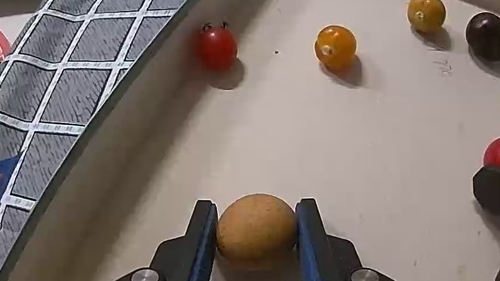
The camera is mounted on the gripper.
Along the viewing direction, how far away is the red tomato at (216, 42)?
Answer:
164 mm.
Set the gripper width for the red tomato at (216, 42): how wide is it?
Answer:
19 mm.
